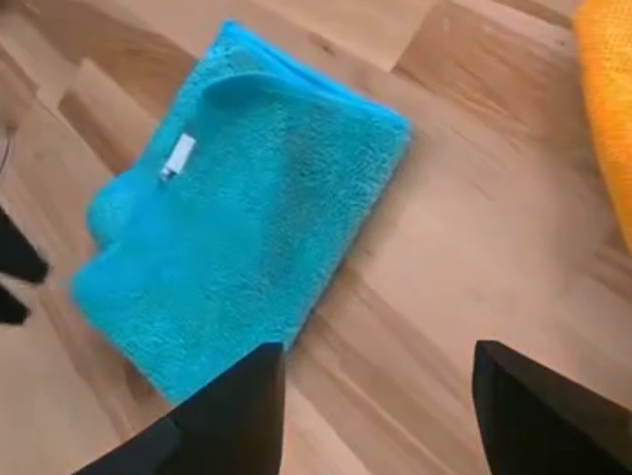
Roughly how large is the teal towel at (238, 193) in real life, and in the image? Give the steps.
True size ~ 16.5 cm
Edge pixels: (137, 366), (311, 72)
Size in pixels = sqrt((311 - 137)**2 + (366 - 72)**2) = 342 px
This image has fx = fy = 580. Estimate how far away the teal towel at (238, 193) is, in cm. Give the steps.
Distance from the camera = focal length * true size / size in pixels = 580 * 16.5 / 342 = 28.0 cm
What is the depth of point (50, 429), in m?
0.336
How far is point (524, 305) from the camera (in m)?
0.200
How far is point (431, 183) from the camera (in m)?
0.231
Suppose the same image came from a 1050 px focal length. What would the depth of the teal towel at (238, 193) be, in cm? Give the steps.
Distance from the camera = focal length * true size / size in pixels = 1050 * 16.5 / 342 = 50.7 cm
